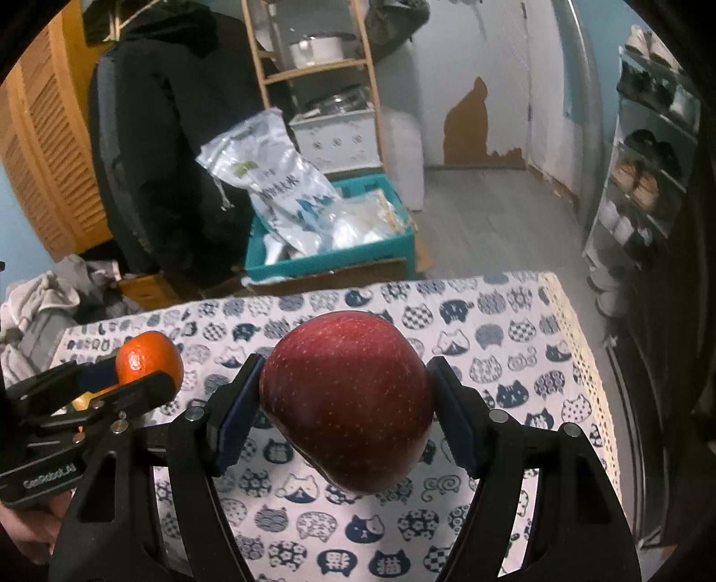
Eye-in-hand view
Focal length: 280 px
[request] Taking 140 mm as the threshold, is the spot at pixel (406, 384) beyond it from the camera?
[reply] nope
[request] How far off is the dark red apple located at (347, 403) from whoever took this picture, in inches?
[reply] 2.9
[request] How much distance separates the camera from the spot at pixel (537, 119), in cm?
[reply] 109.1
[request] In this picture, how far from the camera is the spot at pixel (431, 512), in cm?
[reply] 20.2
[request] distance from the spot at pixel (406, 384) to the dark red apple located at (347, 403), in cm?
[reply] 2.0
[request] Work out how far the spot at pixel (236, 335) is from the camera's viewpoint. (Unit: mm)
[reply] 396
